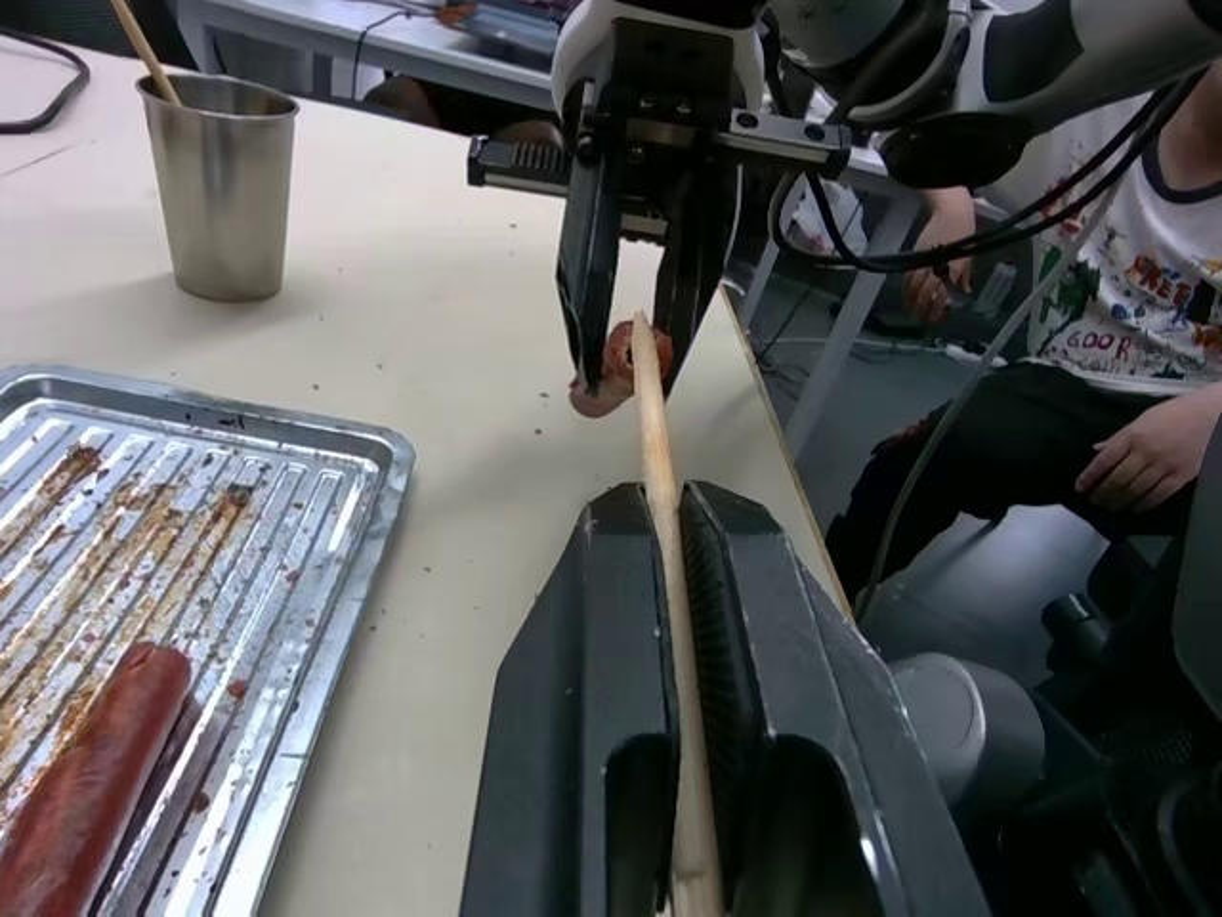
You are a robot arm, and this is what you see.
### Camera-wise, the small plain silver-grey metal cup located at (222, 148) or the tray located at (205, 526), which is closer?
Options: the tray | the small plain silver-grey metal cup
the tray

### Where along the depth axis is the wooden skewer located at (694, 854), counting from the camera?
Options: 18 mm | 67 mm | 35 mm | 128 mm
67 mm

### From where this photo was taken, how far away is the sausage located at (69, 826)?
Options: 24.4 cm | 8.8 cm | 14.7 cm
14.7 cm

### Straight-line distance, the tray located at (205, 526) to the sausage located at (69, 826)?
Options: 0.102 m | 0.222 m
0.102 m

